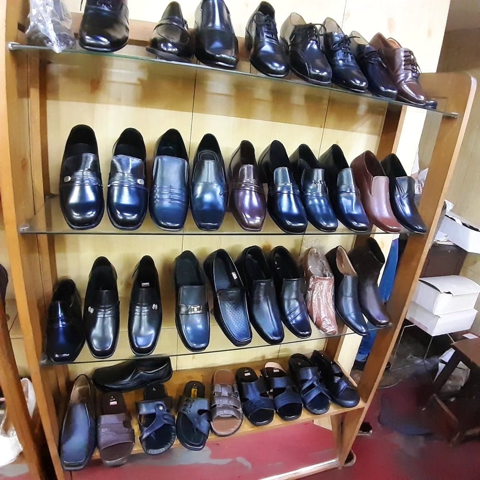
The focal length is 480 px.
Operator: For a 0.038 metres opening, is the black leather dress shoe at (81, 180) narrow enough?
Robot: No
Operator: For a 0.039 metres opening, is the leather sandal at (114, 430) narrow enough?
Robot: No
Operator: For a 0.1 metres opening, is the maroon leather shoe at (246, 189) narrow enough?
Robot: Yes
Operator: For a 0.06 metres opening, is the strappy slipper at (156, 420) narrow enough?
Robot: No
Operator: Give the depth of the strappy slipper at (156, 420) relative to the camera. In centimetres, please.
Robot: 134.0 centimetres
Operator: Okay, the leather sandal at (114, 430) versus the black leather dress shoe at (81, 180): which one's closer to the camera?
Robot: The black leather dress shoe
